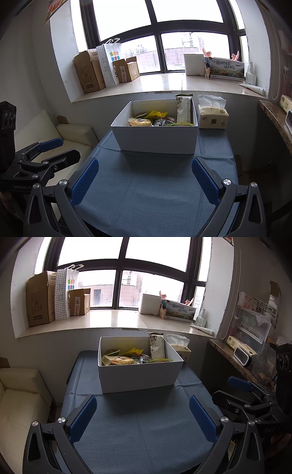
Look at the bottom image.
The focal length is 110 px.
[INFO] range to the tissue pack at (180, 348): 55.7 cm.
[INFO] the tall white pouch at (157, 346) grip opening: 6.5 cm.
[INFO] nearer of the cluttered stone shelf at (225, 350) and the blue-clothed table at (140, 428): The blue-clothed table.
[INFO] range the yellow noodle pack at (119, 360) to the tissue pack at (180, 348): 33.4 cm.
